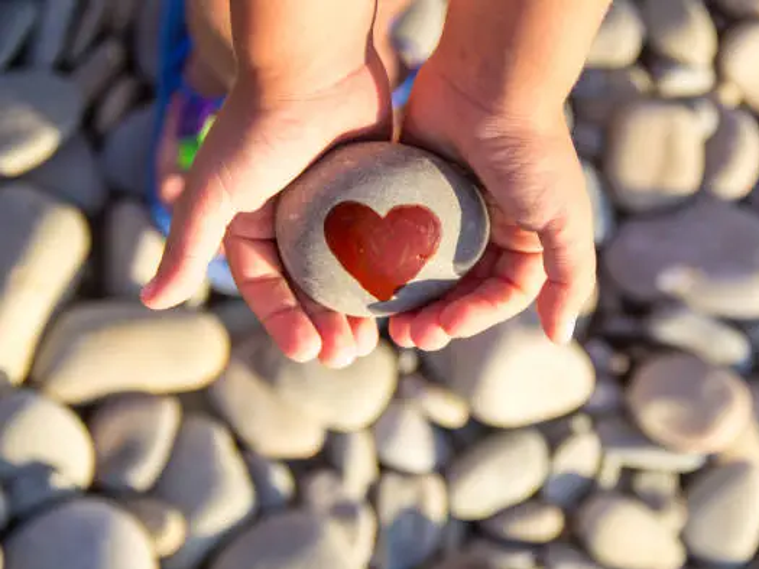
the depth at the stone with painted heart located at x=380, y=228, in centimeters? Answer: ~55.0 centimeters
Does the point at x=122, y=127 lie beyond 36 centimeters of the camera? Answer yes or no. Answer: yes
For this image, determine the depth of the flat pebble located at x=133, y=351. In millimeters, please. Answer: ~652 millimeters
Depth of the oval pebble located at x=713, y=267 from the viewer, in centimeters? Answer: ~70.6 centimeters
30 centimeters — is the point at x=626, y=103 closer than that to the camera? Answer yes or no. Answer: no
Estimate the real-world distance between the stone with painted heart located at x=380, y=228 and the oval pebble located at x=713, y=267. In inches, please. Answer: ~8.6 inches
